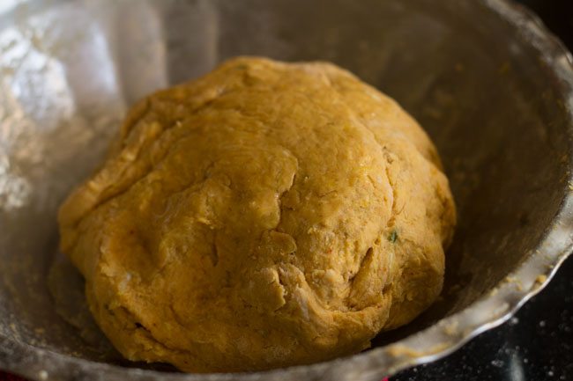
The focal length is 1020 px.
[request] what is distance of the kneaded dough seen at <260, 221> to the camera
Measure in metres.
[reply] 0.38 m.
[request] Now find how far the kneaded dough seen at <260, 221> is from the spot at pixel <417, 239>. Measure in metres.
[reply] 0.06 m.
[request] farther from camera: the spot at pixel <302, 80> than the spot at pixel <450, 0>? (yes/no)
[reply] No.
